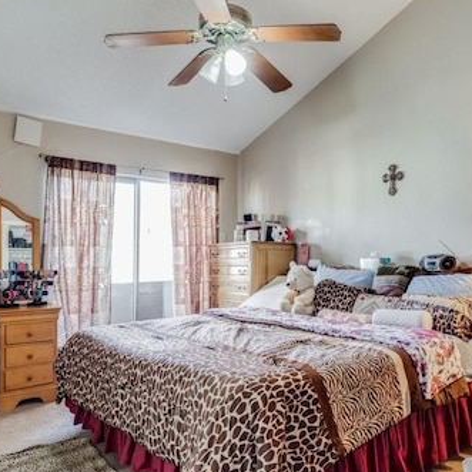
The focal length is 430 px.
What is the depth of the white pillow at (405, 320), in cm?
269.3
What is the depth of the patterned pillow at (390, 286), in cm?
326.0
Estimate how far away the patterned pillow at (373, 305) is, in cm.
311.0
